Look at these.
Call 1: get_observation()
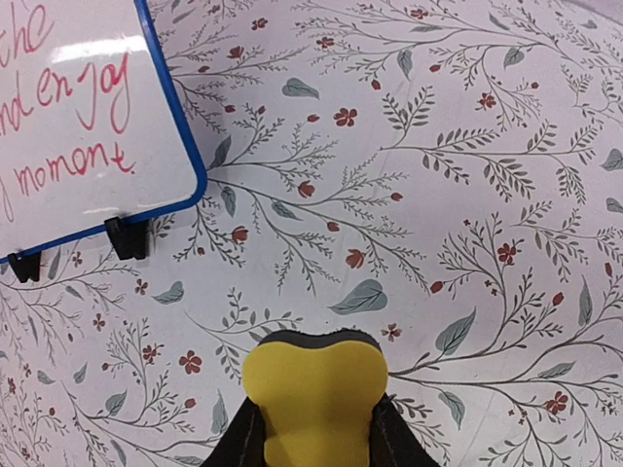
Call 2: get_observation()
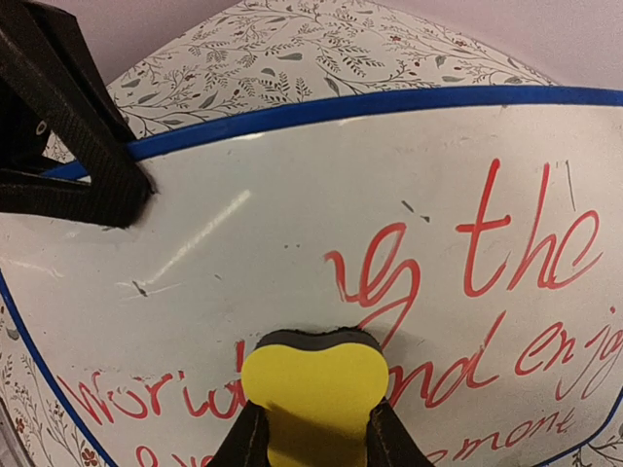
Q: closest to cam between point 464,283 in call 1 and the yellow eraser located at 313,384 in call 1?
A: the yellow eraser located at 313,384 in call 1
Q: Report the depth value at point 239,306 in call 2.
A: around 92 mm
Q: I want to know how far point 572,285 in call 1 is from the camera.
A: around 168 mm
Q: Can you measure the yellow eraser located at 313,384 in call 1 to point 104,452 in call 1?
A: around 252 mm
